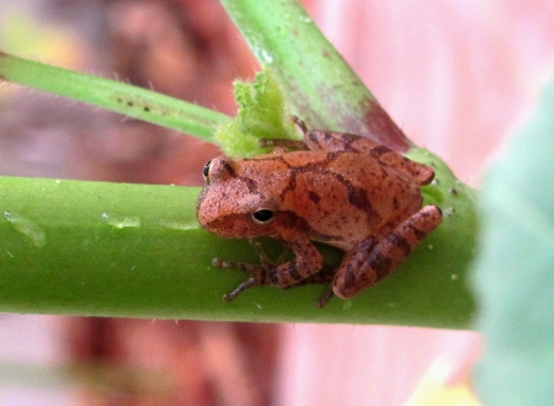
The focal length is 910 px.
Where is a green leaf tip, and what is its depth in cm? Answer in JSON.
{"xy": [256, 117], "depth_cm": 8.0}
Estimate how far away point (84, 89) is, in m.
0.084
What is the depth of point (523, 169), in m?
0.061
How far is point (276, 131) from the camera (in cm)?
8.2
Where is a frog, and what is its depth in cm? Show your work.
Position in the image: (319, 209)
Endpoints: (196, 207), (440, 212)
Size in the image = √((440 − 196)² + (212 − 207)²) = 244 px
Actual size ≈ 2.5 cm
Distance from the camera = focal length × actual size / size in the image = 910 × 2.5 / 244 = 9.3 cm
